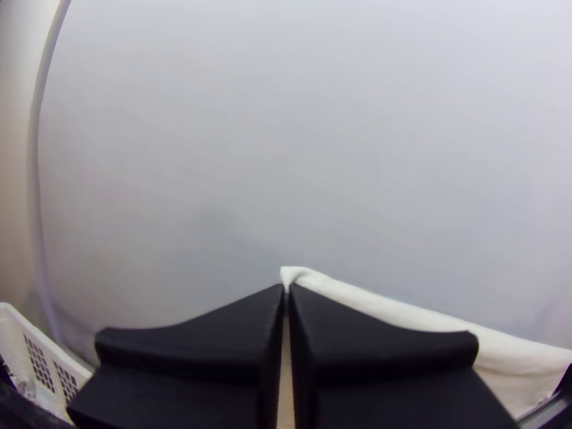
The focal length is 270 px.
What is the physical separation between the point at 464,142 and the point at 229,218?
1.305ft

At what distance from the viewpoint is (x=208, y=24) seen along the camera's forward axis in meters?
0.339

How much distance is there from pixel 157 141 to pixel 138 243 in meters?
0.201

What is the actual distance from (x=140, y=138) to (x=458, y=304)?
0.665 metres

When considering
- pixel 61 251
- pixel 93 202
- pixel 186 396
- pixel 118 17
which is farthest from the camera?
pixel 61 251

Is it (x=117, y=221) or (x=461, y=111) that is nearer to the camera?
(x=461, y=111)

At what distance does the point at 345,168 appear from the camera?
392mm

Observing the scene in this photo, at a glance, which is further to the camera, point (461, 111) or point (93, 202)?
point (93, 202)

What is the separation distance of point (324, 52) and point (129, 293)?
59.2cm

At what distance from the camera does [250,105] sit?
37.6 centimetres

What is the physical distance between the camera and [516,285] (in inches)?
16.43

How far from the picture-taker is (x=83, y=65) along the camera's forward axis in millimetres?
368

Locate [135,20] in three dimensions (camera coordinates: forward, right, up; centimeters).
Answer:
(33.9, -26.5, 34.6)

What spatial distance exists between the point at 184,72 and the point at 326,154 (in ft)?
0.842

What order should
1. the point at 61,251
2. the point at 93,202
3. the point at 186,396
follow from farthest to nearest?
the point at 61,251 → the point at 93,202 → the point at 186,396

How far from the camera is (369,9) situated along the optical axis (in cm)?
31.0

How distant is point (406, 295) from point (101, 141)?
63.1cm

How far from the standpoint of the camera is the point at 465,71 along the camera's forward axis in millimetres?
318

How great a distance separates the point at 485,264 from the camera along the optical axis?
16.24 inches

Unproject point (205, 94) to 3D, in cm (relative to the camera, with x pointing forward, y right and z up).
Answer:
(37.6, -12.2, 18.2)

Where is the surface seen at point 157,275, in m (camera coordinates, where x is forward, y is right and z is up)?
(0.488, -0.252, -0.119)

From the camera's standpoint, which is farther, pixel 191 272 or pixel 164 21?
pixel 191 272

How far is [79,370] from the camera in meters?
0.372
